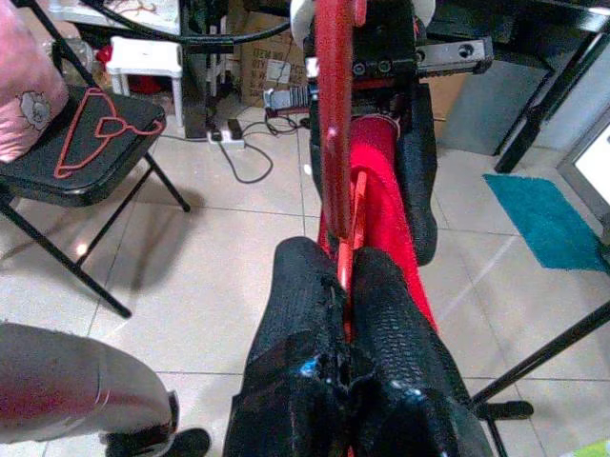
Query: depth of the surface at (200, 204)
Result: The picture puts the surface at (200, 204) at a depth of 1253mm.
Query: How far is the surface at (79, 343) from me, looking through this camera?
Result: Along the camera's viewing axis, the surface at (79, 343) is 350mm out.
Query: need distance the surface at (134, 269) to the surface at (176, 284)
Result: The direct distance between the surface at (134, 269) and the surface at (176, 284) works out to 125mm.
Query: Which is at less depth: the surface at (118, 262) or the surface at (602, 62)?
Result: In the depth comparison of the surface at (118, 262) and the surface at (602, 62), the closer one is the surface at (118, 262).
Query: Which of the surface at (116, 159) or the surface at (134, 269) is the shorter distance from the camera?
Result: Between the surface at (116, 159) and the surface at (134, 269), the lens is nearest to the surface at (116, 159).
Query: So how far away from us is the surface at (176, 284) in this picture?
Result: The surface at (176, 284) is at a depth of 1034mm.
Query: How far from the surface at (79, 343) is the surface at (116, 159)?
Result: The vector from the surface at (116, 159) to the surface at (79, 343) has a length of 559mm.
